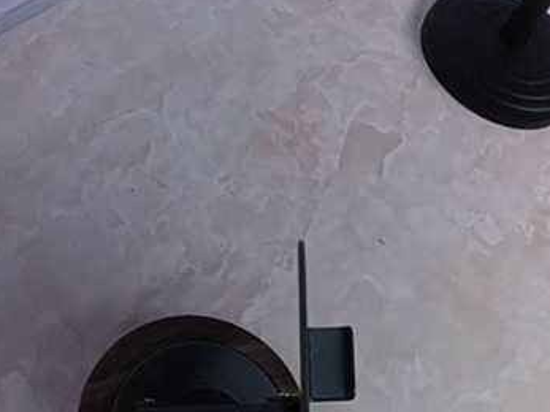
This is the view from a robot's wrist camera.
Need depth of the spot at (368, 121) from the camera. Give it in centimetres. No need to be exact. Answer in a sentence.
Relative to the camera, the spot at (368, 121) sits at a depth of 31 centimetres.
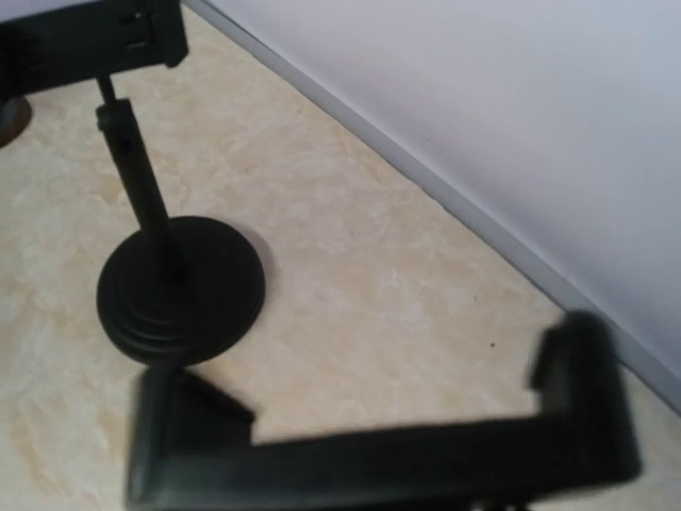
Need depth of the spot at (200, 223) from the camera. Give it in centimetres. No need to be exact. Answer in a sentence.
Relative to the camera, the spot at (200, 223) sits at a depth of 37 centimetres.
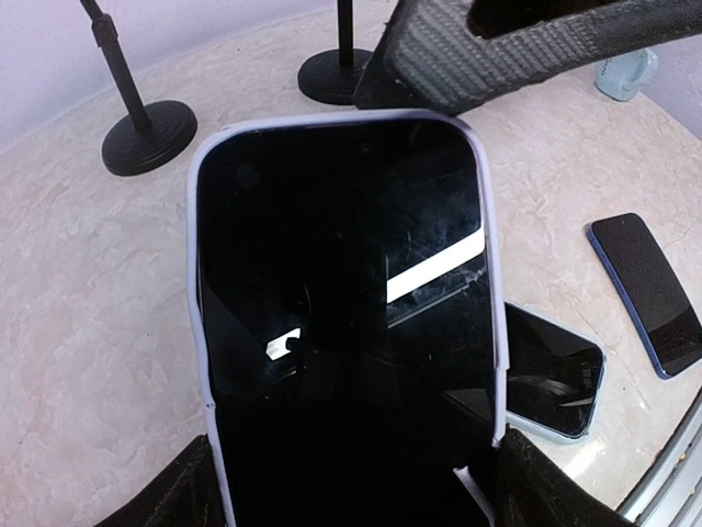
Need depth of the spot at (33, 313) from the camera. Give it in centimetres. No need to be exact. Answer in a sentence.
Relative to the camera, the spot at (33, 313) sits at a depth of 26 centimetres.
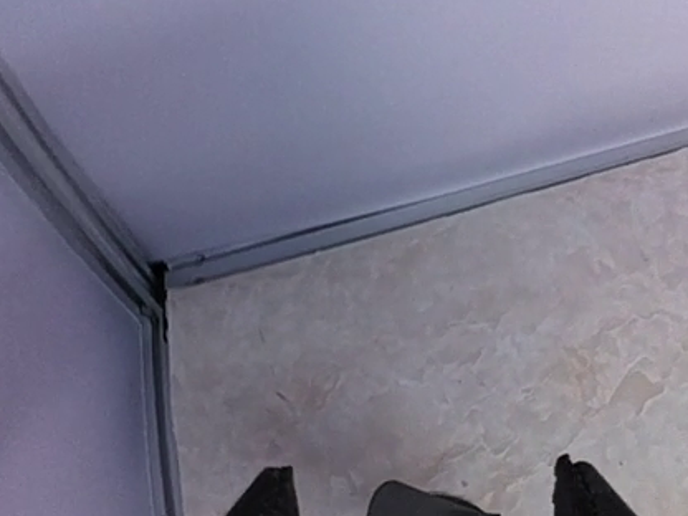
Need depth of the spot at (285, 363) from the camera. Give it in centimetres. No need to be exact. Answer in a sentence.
Relative to the camera, the spot at (285, 363) sits at a depth of 44 centimetres.
